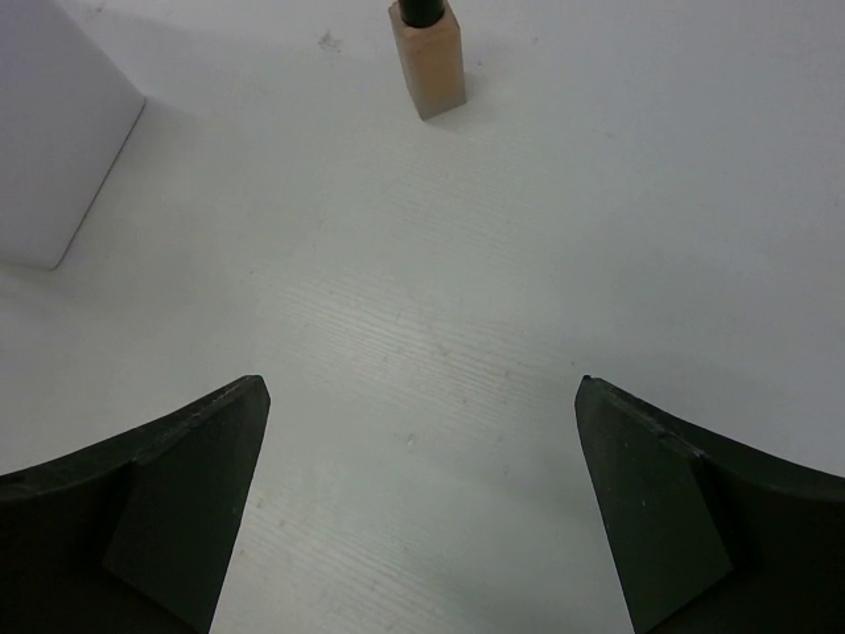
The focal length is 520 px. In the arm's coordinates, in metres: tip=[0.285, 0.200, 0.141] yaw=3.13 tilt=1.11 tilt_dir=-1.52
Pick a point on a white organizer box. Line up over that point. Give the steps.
White organizer box: at (69, 106)
Going straight down, the gripper lands at: (455, 417)
Error right in the image ≈ -0.225 m
Error up in the image ≈ 0.182 m
Image right, in the arm's axes = (cos(yaw), sin(yaw)) = (cos(3.13), sin(3.13)) = (-1.000, 0.012)
Image up, in the arm's axes = (-sin(yaw), cos(yaw)) = (-0.012, -1.000)
Move = error right * image right + error up * image up = -0.225 * (-1.000, 0.012) + 0.182 * (-0.012, -1.000) = (0.223, -0.185) m
Goal = tip + move = (0.285, 0.200) + (0.223, -0.185) = (0.508, 0.015) m
Length of the move = sqrt(0.223^2 + (-0.185)^2) = 0.290 m
Lined up before moving (within 0.02 m)? 0.290 >= 0.02, so no
